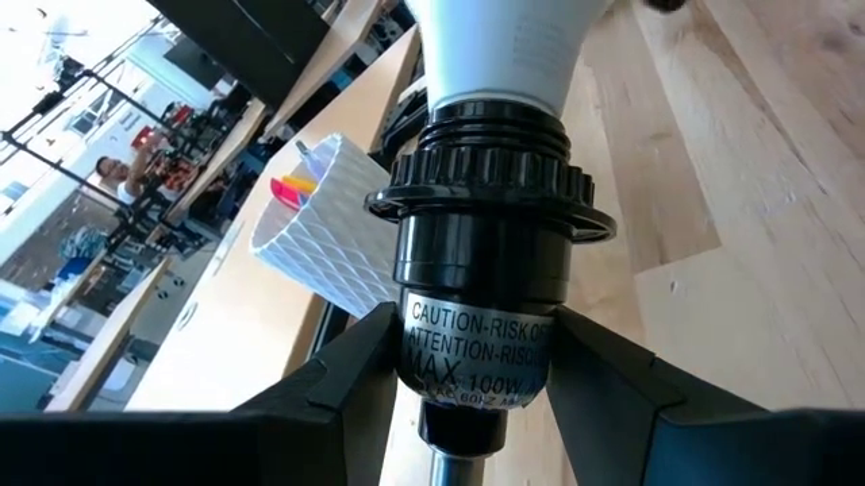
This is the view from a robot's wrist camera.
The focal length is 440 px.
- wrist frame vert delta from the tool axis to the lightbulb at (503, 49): up: 2.5 inches
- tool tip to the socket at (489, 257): 1.4 inches
